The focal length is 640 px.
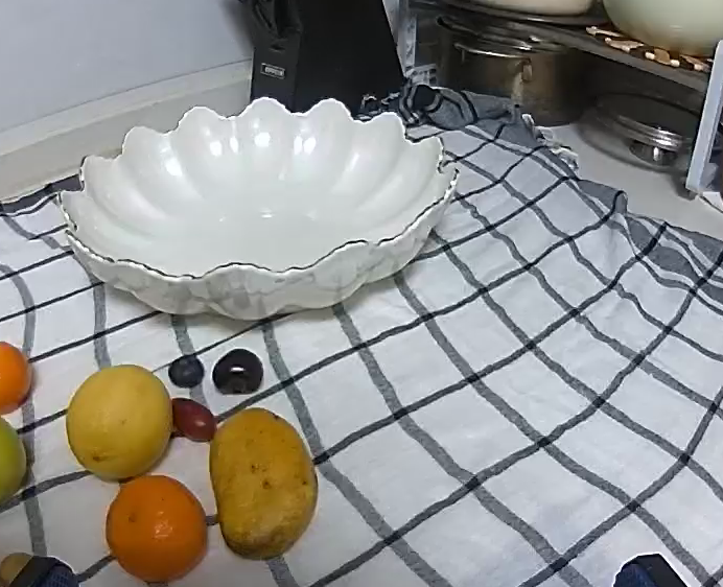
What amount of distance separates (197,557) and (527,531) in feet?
0.51

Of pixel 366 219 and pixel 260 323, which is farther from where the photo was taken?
pixel 366 219

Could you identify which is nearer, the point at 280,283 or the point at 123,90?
the point at 280,283

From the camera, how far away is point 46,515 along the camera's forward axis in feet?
0.95

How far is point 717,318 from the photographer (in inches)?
17.04

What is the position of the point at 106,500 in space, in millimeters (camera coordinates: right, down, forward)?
(-131, 104, 300)

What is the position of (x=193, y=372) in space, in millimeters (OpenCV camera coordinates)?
(-98, 45, 368)

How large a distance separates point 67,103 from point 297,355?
1.389 feet

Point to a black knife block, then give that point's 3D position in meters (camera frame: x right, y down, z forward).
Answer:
(326,9), at (-0.034, -0.291, 0.614)

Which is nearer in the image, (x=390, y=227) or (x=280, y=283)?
(x=280, y=283)

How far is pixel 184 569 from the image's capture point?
0.26 metres

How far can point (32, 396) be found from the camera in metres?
0.36

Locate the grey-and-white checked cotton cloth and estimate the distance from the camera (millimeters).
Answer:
[441, 490], 312 millimeters

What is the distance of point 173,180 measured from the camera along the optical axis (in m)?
0.54

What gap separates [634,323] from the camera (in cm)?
42.7

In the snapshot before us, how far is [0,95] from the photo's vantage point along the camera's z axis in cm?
55.9

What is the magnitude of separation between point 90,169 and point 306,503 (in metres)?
0.33

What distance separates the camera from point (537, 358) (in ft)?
1.29

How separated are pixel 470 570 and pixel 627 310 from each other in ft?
0.80
